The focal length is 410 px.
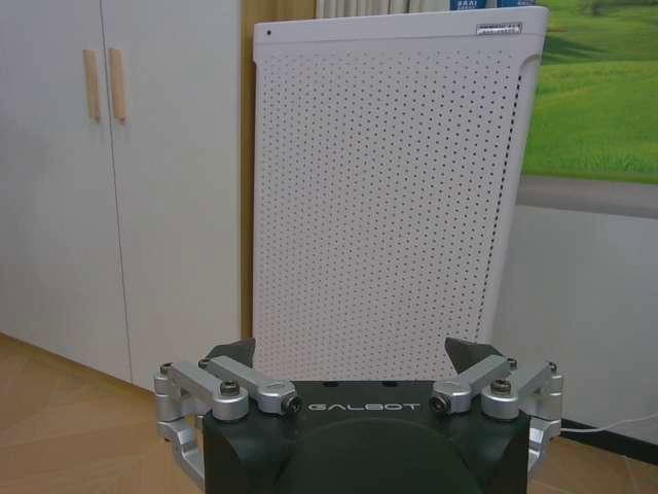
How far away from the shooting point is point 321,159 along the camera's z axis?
844mm

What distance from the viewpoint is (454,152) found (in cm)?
73.3

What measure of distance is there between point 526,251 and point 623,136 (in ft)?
1.217

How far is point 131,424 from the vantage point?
1.181 meters

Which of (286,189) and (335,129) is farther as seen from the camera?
(286,189)

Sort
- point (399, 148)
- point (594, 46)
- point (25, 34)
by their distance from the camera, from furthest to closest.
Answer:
point (25, 34), point (594, 46), point (399, 148)

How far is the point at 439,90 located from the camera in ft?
2.364

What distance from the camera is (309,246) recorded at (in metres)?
0.902

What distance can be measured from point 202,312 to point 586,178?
1076mm

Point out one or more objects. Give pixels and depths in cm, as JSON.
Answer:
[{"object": "white appliance", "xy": [391, 197], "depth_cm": 80.1}]

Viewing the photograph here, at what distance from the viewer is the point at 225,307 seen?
3.366 feet

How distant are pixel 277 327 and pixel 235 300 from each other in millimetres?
124

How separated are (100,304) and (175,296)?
12.36 inches

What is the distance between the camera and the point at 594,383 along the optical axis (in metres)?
1.172

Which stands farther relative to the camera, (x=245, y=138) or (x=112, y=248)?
(x=112, y=248)

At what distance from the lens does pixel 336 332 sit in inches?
36.32

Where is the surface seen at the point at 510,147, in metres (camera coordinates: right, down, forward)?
(0.312, -0.183, 0.700)

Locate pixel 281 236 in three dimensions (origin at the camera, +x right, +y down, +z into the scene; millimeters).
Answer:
(-113, -38, 927)
